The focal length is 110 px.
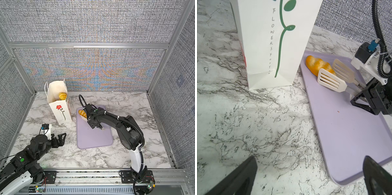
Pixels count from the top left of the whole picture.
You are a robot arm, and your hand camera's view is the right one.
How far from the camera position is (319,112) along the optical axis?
0.963ft

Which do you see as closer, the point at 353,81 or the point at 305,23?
the point at 305,23

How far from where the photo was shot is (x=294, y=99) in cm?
29.5

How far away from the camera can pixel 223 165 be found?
19.9cm

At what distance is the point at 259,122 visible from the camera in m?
0.246

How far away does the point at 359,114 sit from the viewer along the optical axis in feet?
1.075

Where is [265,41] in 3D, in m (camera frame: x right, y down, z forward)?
(-0.046, -0.085, 0.187)

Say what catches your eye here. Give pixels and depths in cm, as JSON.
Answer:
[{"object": "lilac tray", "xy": [350, 135], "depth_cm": 28.5}, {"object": "white paper bag", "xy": [274, 42], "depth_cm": 19.4}]

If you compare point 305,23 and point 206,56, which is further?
point 206,56

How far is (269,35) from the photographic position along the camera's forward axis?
0.181 meters

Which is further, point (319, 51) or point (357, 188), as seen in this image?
point (319, 51)

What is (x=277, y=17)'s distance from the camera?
0.162m

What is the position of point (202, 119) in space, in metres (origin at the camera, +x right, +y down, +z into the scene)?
(-0.166, 0.038, 0.225)

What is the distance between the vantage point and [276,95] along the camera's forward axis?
287 millimetres

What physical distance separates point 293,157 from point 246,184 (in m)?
0.158

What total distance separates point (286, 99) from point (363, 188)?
0.270 metres

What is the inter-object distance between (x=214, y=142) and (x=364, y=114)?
15.36 inches

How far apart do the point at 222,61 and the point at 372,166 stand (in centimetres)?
34.1
